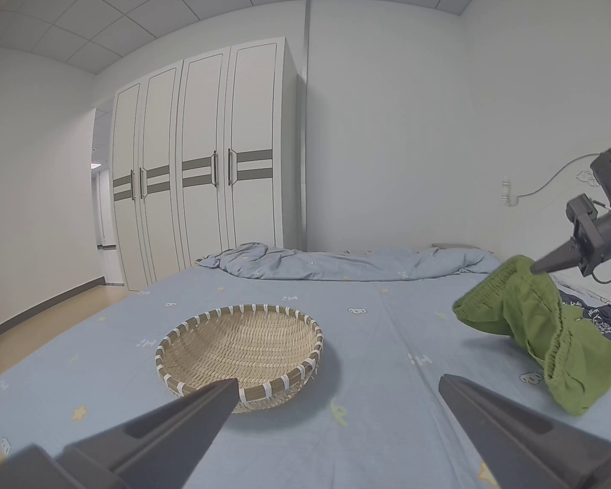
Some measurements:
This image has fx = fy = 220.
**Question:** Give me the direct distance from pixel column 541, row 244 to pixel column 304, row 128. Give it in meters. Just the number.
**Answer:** 1.87

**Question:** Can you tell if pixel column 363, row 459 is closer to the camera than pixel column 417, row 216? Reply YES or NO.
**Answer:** YES

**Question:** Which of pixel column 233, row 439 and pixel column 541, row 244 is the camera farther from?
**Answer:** pixel column 541, row 244

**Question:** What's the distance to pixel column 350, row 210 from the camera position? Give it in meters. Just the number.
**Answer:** 1.84

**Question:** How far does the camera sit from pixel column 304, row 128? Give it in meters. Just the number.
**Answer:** 1.77

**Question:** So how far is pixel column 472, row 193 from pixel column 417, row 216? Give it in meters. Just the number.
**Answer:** 0.58

